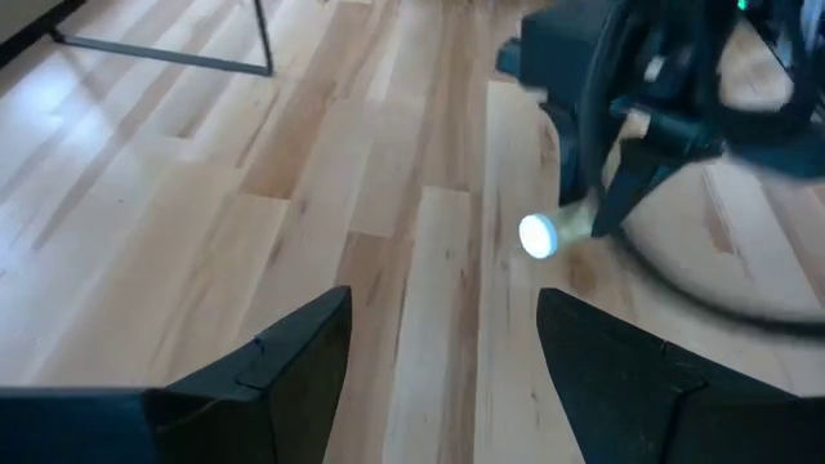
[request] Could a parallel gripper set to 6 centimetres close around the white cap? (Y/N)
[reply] Y
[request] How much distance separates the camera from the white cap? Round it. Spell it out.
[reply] twenty-six centimetres
